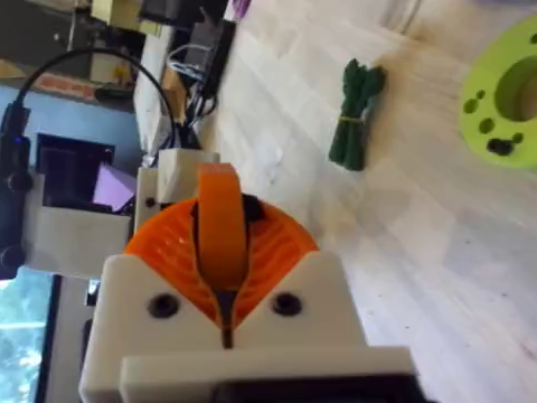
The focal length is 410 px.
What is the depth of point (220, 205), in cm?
18.1
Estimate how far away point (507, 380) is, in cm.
23.5
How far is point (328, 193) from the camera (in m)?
0.434
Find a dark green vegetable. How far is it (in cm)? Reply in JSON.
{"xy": [354, 110], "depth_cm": 38.3}
